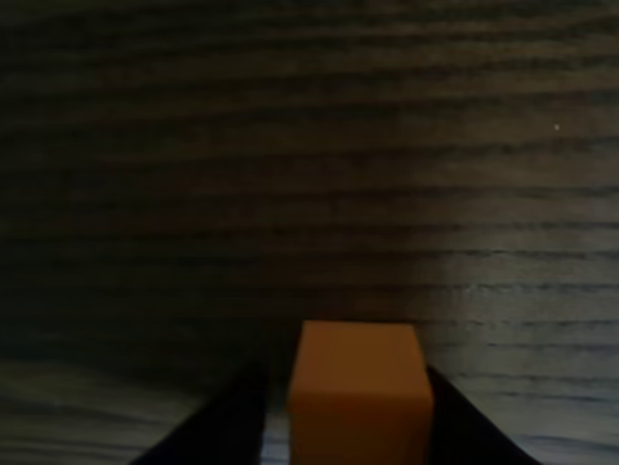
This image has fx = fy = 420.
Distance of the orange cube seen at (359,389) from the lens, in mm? It's 73 mm away.
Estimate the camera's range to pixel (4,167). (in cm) Pixel (4,167) sits about 9.6 cm away.
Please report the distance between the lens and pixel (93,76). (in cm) About 8.9 cm.
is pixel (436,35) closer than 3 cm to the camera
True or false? False
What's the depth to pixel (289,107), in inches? Roughly 3.4 in from the viewpoint.
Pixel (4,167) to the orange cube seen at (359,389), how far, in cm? Approximately 9.0 cm.
